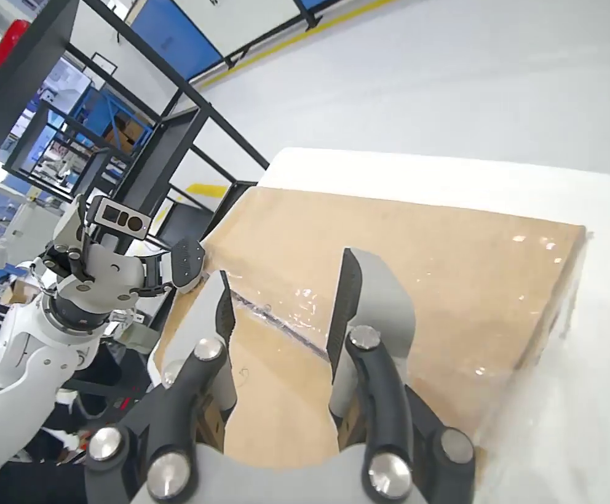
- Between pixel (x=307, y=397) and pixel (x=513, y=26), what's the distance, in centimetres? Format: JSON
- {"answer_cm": 170.4}
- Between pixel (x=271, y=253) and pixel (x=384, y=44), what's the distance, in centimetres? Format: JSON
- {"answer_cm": 189.8}
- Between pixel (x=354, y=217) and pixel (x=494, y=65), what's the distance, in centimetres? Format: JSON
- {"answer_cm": 138.8}
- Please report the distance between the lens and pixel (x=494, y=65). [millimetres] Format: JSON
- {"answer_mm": 1178}
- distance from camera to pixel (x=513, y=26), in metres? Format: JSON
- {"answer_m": 1.209}
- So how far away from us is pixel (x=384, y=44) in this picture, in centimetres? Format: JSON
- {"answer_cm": 168.3}
